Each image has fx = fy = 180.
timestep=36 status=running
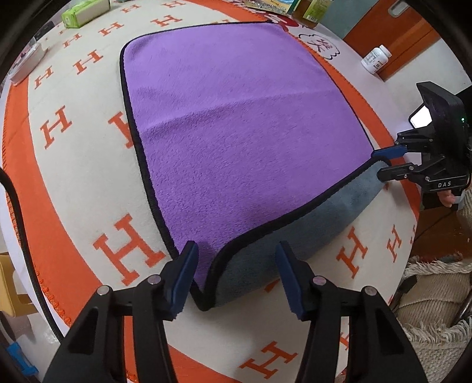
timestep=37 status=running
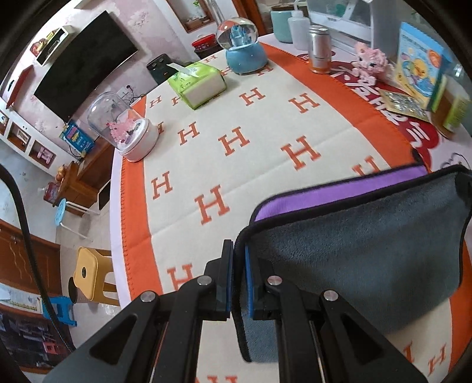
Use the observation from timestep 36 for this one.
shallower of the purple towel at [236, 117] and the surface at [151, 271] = The surface at [151, 271].
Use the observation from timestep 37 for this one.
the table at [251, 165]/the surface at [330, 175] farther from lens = The table at [251, 165].
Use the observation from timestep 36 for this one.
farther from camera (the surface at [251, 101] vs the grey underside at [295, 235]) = The surface at [251, 101].
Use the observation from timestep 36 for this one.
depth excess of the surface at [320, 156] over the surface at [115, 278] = 60 mm.
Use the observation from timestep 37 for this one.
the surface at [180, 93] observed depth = 322 mm.
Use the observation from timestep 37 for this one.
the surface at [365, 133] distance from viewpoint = 215 mm.
